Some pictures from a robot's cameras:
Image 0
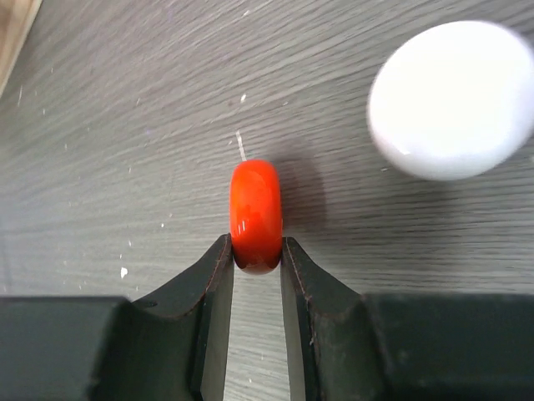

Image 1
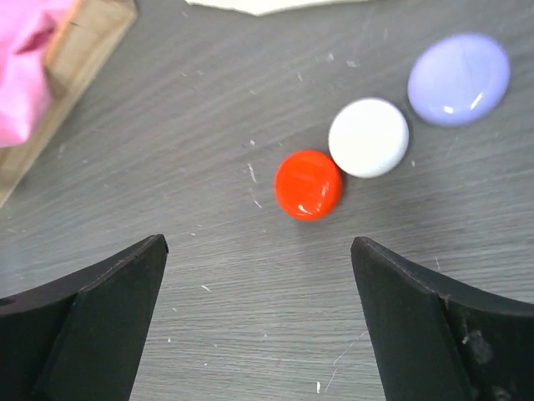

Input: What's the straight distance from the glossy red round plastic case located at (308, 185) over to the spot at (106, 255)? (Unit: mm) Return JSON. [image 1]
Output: {"answer_mm": 276}
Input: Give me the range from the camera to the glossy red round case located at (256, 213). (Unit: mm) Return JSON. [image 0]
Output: {"answer_mm": 121}
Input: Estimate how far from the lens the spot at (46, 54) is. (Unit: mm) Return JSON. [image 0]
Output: {"answer_mm": 298}
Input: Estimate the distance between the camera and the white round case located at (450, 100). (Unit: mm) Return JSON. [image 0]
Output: {"answer_mm": 98}
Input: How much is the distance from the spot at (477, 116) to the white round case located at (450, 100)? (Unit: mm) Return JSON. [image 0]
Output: {"answer_mm": 9}
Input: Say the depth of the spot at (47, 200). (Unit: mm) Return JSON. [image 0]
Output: {"answer_mm": 329}
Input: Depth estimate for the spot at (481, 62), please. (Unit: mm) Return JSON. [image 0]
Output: {"answer_mm": 92}
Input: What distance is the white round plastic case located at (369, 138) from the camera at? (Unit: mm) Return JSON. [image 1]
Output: {"answer_mm": 199}
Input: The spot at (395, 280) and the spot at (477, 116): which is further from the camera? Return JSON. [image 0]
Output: {"answer": "spot at (395, 280)"}
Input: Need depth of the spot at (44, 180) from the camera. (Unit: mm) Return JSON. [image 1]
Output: {"answer_mm": 458}
